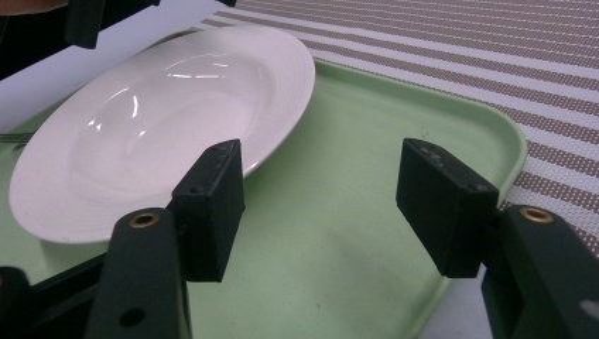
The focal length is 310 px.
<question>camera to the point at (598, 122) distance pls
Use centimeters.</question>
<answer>I'd estimate 16.6 centimeters.</answer>
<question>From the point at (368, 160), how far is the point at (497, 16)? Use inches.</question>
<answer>It comes to 7.6 inches.</answer>
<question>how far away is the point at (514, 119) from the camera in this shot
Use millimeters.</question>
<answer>It's 180 millimeters away.</answer>
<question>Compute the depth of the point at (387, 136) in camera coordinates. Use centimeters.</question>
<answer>Somewhere near 19.0 centimeters.</answer>
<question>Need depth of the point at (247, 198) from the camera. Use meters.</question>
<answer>0.184 meters from the camera.</answer>
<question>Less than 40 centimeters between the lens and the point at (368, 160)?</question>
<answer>yes</answer>
